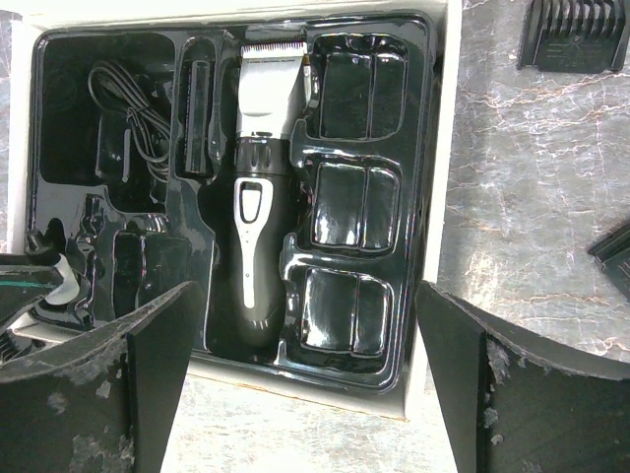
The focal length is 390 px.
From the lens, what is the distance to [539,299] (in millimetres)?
223

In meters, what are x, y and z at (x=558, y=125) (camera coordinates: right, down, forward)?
(0.139, -0.063, 0.216)

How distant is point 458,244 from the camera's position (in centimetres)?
23.5

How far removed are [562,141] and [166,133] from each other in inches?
9.45

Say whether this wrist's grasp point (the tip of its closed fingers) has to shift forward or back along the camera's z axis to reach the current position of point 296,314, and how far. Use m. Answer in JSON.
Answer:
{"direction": "forward", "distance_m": 0.069}

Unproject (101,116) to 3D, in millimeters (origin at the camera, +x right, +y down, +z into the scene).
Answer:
(-158, -89, 285)

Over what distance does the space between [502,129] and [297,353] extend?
175 mm

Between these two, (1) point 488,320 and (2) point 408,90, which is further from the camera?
(2) point 408,90

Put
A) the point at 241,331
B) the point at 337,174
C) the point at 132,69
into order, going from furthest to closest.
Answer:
the point at 132,69 → the point at 241,331 → the point at 337,174

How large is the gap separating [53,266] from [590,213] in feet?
1.054

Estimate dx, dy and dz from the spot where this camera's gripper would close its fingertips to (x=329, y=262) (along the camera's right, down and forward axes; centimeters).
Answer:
(1.0, -0.7, 5.7)

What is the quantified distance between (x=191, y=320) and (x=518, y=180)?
7.65 inches

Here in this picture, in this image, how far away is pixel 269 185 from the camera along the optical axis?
21.4 cm

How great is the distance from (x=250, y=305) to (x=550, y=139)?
19.8 centimetres

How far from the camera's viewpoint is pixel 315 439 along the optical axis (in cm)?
26.7

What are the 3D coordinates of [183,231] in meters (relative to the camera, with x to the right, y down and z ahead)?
(-0.077, -0.003, 0.229)

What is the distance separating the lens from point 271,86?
0.217 meters

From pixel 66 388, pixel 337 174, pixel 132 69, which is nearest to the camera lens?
pixel 66 388

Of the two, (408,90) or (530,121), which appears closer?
(408,90)

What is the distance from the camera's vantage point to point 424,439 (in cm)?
24.6

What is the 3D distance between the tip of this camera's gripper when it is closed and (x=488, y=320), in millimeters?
67

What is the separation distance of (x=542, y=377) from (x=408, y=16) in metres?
0.175

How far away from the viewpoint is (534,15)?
210 mm

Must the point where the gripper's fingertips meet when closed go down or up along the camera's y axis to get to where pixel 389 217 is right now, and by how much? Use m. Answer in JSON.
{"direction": "up", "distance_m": 0.031}

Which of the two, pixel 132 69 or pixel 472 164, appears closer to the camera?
pixel 472 164

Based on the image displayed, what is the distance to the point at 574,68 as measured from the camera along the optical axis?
207 mm

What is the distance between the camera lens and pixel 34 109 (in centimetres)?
25.1
